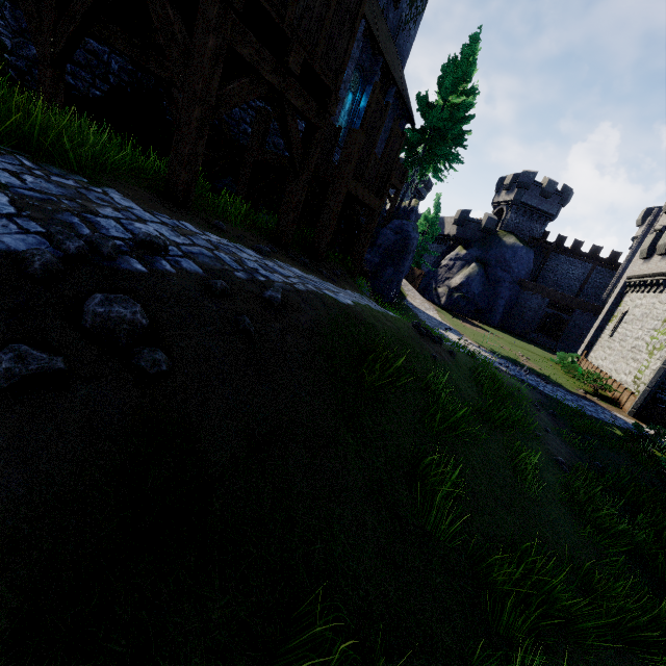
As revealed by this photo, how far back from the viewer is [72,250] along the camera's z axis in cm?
215

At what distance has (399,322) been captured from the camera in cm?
681

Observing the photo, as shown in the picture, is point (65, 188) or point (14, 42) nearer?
point (65, 188)

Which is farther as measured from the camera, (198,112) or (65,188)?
(198,112)

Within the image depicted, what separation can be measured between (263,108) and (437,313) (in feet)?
79.9

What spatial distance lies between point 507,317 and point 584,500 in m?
35.6

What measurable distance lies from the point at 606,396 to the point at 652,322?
5609 millimetres

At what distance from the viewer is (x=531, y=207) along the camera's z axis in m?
39.5

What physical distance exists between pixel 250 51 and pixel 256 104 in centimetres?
966

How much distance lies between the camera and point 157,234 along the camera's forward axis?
10.2 ft

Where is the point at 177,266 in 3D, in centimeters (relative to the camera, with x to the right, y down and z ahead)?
(-129, -55, 277)

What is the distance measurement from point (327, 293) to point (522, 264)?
1588 inches

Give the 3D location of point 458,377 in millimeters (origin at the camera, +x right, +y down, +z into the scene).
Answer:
(2832, 999, 7520)

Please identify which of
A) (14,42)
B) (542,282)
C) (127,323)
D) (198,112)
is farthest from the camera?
(542,282)

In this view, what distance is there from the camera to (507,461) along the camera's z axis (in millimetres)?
6125

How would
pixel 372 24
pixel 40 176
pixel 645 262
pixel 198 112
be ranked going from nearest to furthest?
pixel 40 176 → pixel 198 112 → pixel 372 24 → pixel 645 262

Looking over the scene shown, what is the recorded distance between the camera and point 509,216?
4019cm

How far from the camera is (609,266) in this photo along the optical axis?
39.4 metres

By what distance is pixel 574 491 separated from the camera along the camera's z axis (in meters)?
6.96

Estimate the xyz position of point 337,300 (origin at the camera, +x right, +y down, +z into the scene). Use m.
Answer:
(0.06, -0.45, 4.54)

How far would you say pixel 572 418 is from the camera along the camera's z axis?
13258mm

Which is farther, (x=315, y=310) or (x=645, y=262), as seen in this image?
(x=645, y=262)

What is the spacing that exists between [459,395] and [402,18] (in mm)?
31661
